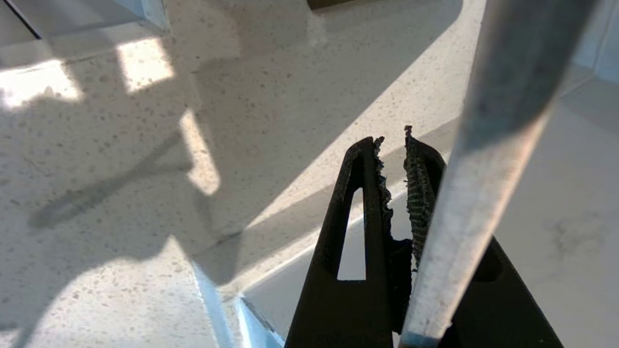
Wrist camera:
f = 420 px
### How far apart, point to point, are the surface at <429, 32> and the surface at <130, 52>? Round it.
27 centimetres

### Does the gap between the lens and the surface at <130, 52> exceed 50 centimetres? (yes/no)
no

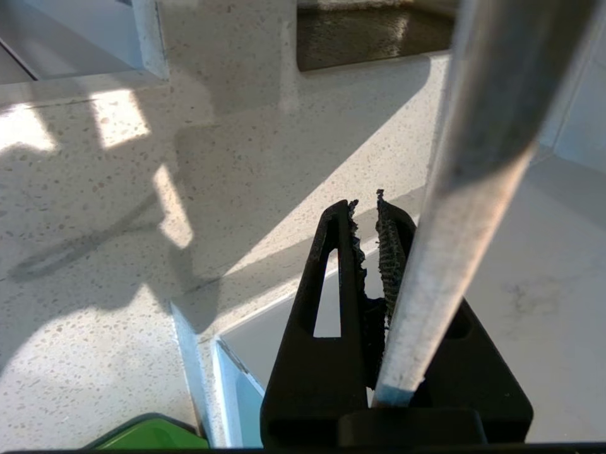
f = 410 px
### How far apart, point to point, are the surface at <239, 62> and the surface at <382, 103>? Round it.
16 centimetres

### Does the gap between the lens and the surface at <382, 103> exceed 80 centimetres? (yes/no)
no

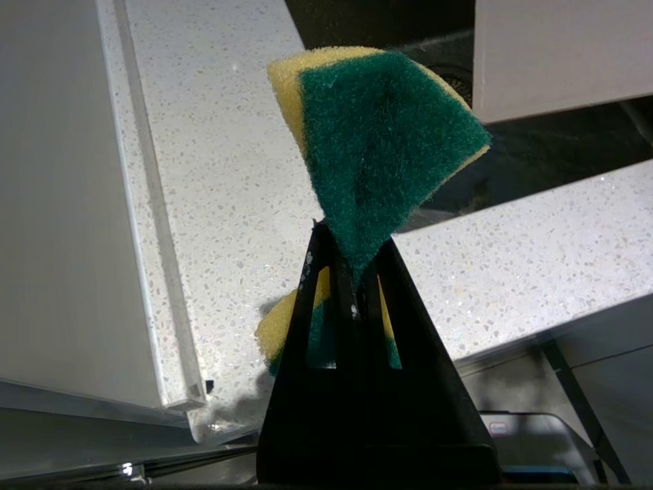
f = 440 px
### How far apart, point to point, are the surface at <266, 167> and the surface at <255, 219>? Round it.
5 centimetres

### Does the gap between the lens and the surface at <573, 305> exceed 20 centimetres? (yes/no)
yes

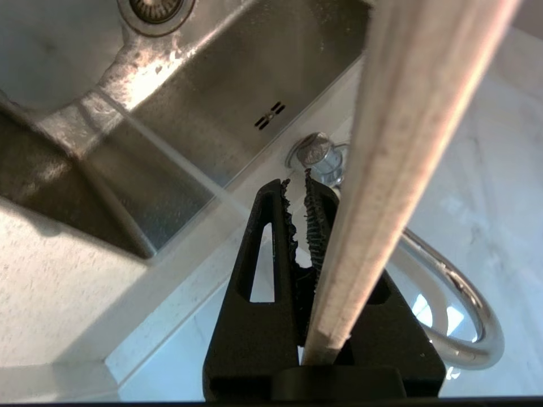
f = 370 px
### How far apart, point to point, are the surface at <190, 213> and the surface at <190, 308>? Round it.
15 centimetres

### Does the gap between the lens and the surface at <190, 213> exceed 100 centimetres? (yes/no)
no

